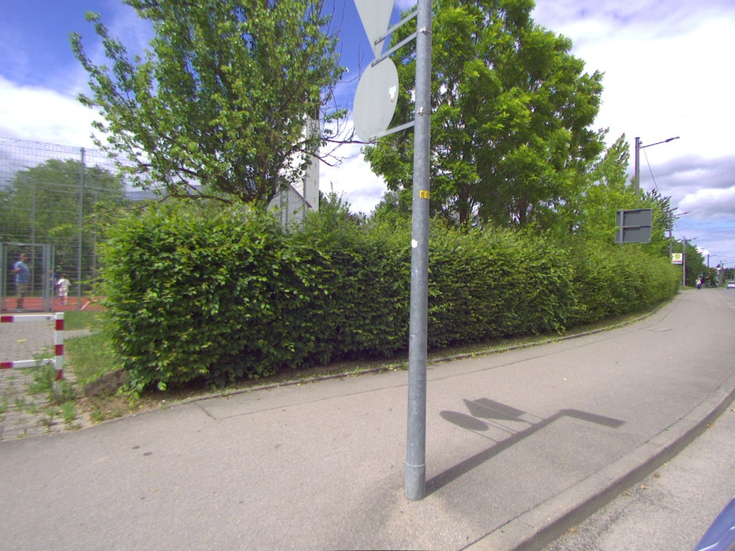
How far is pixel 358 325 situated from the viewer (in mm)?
6334

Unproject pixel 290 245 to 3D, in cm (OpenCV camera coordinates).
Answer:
(-94, -35, 556)

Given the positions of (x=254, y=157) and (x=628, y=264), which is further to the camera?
(x=628, y=264)

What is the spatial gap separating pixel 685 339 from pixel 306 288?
868cm

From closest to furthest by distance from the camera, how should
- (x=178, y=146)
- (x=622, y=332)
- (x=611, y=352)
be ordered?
(x=178, y=146)
(x=611, y=352)
(x=622, y=332)

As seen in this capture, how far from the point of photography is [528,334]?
9284 mm

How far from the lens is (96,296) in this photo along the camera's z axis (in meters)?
4.77

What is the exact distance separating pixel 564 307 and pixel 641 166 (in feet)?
67.7

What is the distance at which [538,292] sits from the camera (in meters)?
9.09

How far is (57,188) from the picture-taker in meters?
21.0

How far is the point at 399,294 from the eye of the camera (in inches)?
263

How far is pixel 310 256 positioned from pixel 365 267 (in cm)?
79

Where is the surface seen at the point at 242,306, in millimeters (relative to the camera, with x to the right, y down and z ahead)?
(-1396, 330, 5161)

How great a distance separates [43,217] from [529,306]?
84.3ft

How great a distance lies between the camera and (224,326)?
5072 mm

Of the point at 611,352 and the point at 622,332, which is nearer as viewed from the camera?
the point at 611,352

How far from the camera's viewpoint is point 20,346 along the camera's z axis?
7.98 metres

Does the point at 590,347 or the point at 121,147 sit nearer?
the point at 121,147

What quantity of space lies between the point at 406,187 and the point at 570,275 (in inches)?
166

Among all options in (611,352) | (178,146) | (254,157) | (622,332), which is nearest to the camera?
(178,146)

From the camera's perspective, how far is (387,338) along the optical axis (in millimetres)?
6586

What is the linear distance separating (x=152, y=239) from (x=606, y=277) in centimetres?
1089

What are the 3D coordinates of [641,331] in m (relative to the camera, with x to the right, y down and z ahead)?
(6.50, 1.29, 10.58)
